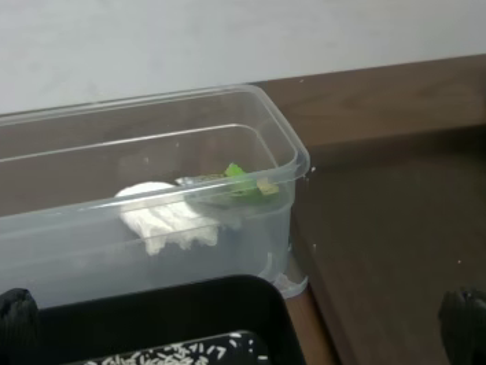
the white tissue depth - 25.9 centimetres
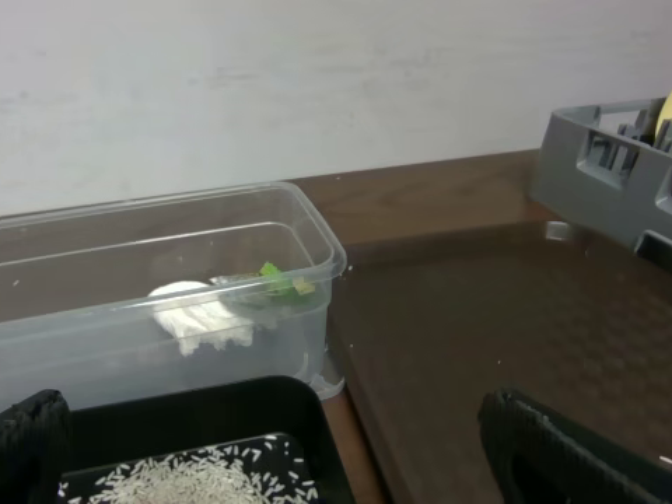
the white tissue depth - 25.9 centimetres
